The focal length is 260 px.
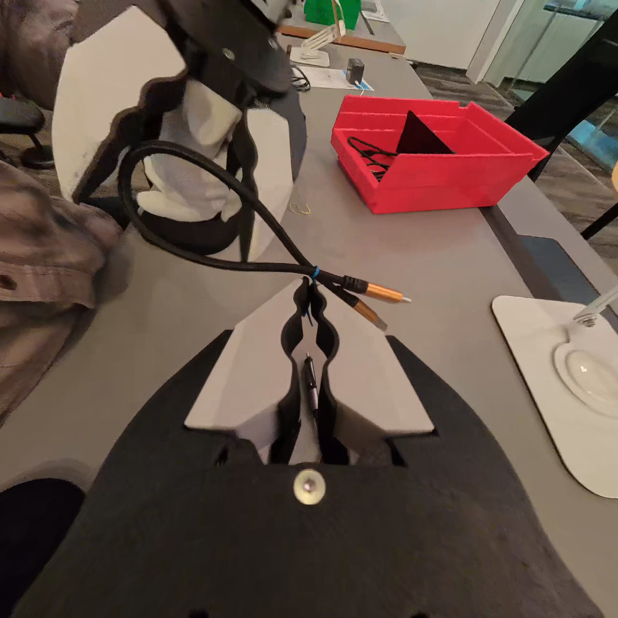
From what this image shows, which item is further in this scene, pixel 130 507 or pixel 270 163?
pixel 270 163

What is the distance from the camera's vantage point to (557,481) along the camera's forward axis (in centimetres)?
23.6

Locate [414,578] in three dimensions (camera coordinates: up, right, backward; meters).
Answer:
(-0.041, 0.016, -0.040)

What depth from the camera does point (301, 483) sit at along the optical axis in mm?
51

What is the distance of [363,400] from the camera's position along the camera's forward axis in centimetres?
7.1

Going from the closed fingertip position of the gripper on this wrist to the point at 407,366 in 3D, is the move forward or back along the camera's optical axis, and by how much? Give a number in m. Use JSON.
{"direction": "back", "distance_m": 0.071}

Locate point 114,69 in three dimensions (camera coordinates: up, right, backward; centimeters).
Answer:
(9.0, -7.3, -9.7)

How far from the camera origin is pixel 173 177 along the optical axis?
0.19m

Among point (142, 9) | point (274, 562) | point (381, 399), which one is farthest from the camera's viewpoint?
point (142, 9)

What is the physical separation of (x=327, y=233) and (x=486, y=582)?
0.39m

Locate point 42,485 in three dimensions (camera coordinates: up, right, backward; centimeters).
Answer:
(-12.5, -18.9, -18.4)

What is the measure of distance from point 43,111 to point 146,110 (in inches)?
112.50

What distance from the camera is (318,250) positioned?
0.37 meters

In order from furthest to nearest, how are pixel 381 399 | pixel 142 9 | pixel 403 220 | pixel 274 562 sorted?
pixel 403 220
pixel 142 9
pixel 381 399
pixel 274 562

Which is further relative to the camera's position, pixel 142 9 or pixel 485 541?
pixel 142 9

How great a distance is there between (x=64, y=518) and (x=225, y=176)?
241 mm

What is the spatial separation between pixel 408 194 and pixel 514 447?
14.13 inches

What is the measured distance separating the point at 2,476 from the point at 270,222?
0.903 feet

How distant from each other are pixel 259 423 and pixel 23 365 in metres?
0.27

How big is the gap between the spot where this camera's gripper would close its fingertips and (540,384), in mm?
306

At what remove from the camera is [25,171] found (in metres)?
1.50

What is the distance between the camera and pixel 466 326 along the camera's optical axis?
0.33m

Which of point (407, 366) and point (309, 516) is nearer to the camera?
point (309, 516)

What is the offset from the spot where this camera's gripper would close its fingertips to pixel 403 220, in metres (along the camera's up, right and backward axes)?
(0.135, 0.161, -0.288)

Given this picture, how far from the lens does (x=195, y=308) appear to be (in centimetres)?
29.4

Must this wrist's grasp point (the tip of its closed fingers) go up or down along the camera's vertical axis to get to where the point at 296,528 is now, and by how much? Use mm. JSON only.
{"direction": "down", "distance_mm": 52}

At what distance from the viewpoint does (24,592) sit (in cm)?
15.0
